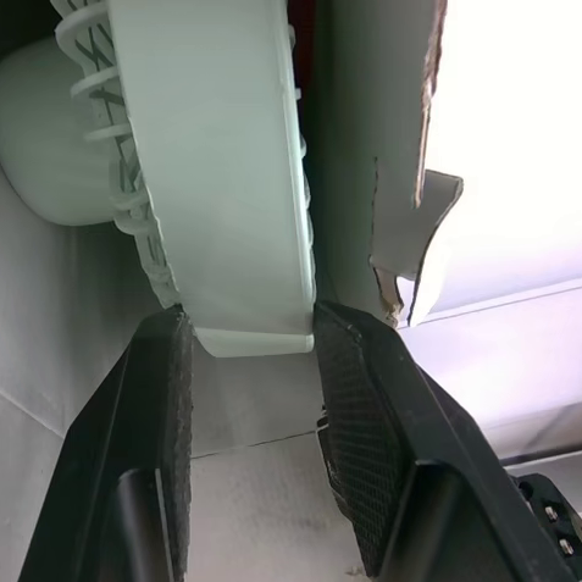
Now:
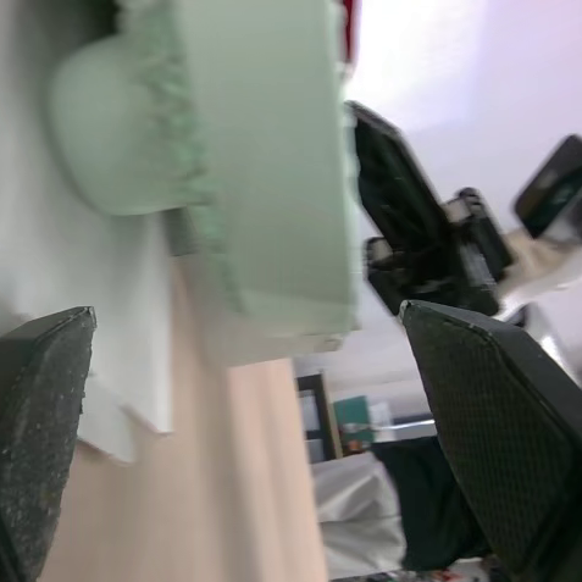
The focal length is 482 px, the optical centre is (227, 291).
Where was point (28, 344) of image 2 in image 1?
on the gripper
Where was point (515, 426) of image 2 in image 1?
on the gripper
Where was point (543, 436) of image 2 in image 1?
on the gripper
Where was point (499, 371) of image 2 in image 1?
on the gripper
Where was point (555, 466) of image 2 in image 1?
on the gripper
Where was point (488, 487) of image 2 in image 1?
on the gripper
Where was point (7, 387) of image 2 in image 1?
on the gripper
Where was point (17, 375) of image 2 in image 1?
on the gripper
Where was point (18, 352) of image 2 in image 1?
on the gripper
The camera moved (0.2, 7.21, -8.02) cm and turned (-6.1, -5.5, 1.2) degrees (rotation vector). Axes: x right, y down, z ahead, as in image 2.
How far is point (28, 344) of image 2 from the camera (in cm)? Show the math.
In image 1: it moves with the camera, so can't triangulate
Depth by eye ≈ 7.3 cm
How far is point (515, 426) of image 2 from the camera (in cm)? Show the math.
In image 1: it moves with the camera, so can't triangulate
Depth by eye ≈ 6.5 cm
